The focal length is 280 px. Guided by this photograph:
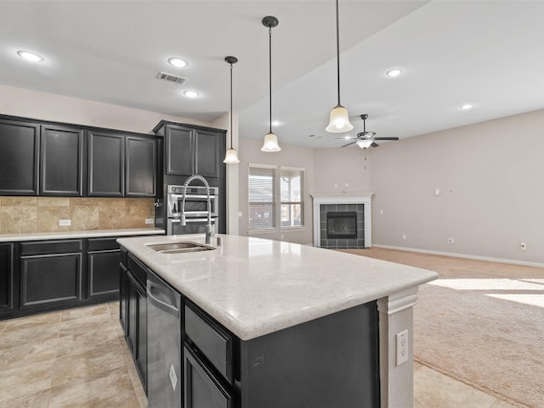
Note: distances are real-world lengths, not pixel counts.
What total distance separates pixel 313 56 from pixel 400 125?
12.7 feet

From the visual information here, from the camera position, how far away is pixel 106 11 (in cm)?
221

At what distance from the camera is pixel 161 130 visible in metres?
4.12

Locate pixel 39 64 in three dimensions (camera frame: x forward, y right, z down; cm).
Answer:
(303, -242, -146)

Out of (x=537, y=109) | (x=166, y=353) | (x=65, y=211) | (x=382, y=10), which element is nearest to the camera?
(x=166, y=353)

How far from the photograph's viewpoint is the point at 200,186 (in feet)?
13.7

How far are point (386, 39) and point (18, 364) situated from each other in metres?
4.23

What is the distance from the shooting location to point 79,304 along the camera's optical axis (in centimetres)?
335

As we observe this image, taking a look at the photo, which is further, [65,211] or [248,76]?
[65,211]

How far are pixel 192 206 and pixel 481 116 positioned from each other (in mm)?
5559

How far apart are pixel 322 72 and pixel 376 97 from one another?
4.16 feet

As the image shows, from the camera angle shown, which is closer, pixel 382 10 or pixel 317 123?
pixel 382 10

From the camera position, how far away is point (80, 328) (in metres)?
2.83

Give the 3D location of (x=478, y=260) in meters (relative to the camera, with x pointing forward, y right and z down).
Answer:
(5.62, 4.30, 1.17)

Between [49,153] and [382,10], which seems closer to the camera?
[382,10]

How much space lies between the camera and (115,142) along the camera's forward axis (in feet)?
12.6

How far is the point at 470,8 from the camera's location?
7.66 ft

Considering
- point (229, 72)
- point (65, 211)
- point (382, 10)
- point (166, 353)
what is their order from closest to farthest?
1. point (166, 353)
2. point (382, 10)
3. point (229, 72)
4. point (65, 211)

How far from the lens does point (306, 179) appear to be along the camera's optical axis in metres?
7.95

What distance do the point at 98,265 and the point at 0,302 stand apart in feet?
2.93

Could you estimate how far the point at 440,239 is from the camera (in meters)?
6.34

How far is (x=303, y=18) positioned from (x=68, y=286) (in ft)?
12.1

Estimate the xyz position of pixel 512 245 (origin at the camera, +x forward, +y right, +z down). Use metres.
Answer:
(5.22, 4.68, 0.81)
